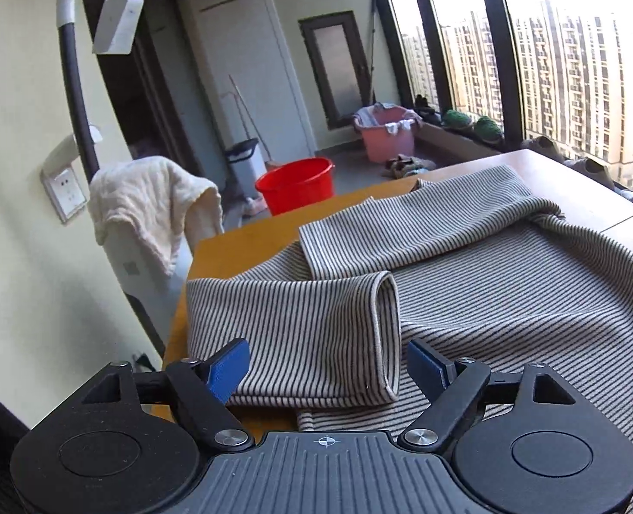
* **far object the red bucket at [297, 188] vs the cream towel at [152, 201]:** the red bucket
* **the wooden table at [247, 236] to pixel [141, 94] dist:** 1.45 m
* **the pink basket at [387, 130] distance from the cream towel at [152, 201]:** 1.77 m
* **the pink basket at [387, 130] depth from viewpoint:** 1.88 m
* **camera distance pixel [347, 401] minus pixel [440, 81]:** -1.54 m
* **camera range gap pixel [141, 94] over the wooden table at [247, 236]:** 0.89 m
